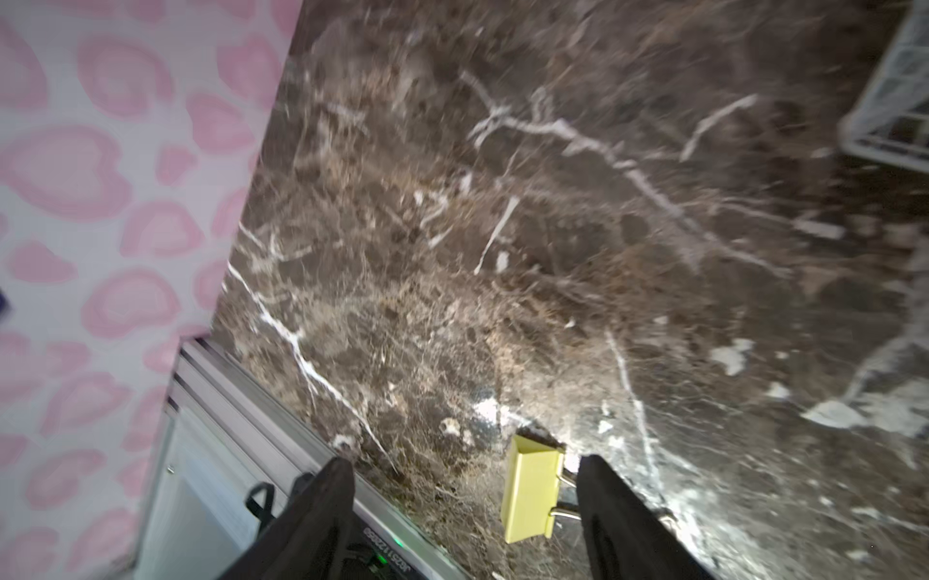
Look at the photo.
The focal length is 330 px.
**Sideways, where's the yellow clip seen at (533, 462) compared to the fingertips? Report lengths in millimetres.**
42mm right

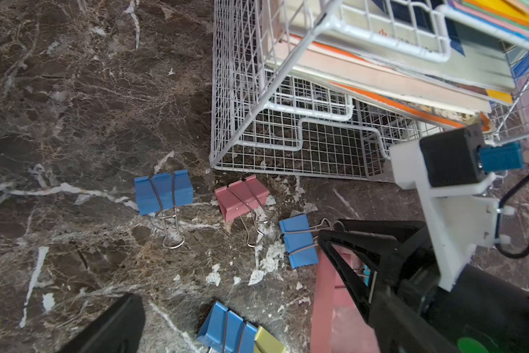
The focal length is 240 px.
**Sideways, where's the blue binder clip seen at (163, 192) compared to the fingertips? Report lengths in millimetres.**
87mm left

